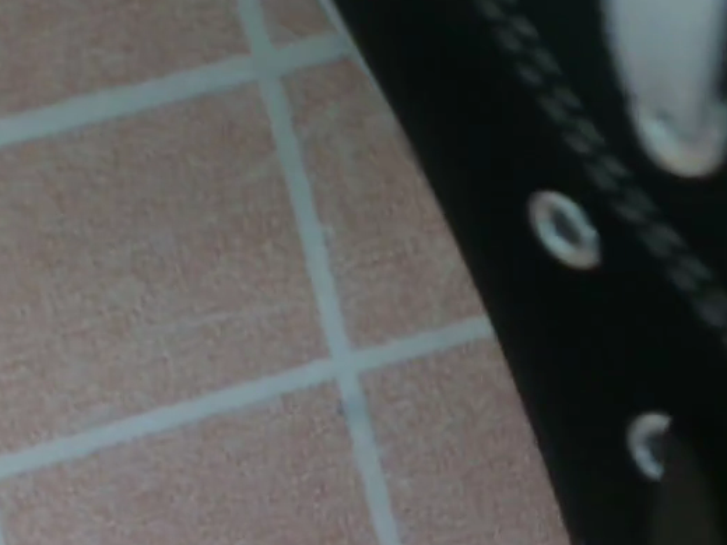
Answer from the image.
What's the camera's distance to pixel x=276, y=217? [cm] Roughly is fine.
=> It's roughly 16 centimeters from the lens.
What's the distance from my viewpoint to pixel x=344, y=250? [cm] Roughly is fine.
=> Close to 16 centimeters.
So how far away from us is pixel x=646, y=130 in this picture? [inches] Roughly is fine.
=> The camera is 3 inches from pixel x=646, y=130.
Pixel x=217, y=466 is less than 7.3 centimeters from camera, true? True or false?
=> False
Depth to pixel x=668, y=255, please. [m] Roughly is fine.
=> The camera is 0.09 meters from pixel x=668, y=255.
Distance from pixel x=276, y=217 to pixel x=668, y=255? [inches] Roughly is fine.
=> 3 inches
